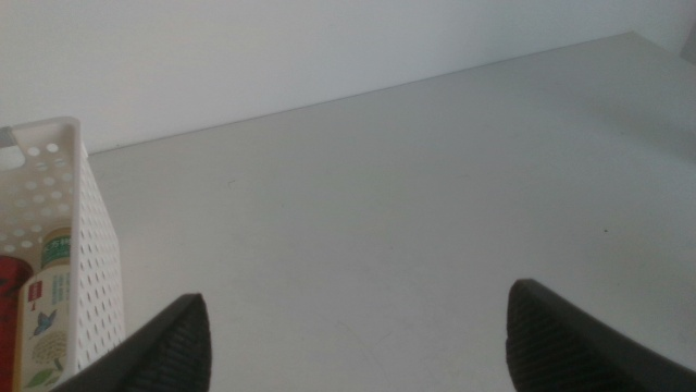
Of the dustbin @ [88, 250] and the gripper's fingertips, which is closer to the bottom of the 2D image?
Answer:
The gripper's fingertips are closer to the bottom edge than the dustbin @ [88, 250].
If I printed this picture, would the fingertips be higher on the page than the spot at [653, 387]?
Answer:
Yep.
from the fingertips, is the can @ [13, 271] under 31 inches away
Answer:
Yep.
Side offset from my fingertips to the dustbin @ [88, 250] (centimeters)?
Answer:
Close to 18.5 centimeters to the left.
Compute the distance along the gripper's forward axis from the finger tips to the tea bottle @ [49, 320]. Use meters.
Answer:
Roughly 0.211 meters.
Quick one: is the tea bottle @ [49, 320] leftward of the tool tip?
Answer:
Yep.
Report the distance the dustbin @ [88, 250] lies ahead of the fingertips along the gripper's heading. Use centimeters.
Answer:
20.9 centimeters or so.
